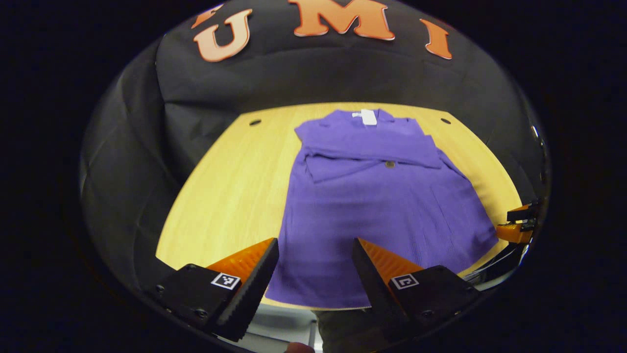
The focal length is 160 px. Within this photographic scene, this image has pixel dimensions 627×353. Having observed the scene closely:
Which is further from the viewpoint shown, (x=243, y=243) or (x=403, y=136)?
(x=403, y=136)

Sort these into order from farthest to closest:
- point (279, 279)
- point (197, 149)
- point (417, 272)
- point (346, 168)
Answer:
point (197, 149), point (346, 168), point (279, 279), point (417, 272)

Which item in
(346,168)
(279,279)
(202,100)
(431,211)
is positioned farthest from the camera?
(202,100)

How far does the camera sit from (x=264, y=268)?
4.02 inches

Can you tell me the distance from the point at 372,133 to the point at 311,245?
0.381 meters

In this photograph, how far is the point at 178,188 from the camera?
2.227ft

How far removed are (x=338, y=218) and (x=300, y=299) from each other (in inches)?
6.77

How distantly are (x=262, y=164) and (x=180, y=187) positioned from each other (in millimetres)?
737

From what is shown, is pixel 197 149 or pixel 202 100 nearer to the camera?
pixel 202 100

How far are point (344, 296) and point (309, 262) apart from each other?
0.283 feet

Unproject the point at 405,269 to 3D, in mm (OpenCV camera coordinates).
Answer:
(67, 72, 81)

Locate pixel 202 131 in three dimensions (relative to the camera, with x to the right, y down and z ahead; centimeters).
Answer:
(-66.4, -34.1, 72.6)

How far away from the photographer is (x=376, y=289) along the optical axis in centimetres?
7.1

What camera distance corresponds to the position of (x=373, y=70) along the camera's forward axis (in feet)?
1.513

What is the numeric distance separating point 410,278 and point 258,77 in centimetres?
79.5

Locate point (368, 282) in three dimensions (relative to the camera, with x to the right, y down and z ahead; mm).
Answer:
(41, 86, 89)

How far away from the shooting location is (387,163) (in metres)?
0.333

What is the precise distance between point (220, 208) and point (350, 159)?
0.335m

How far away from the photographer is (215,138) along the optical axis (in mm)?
804

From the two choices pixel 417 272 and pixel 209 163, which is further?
pixel 209 163

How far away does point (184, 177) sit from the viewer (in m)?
0.774

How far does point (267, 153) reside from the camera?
1.443ft

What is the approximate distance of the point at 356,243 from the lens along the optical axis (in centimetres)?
13.9
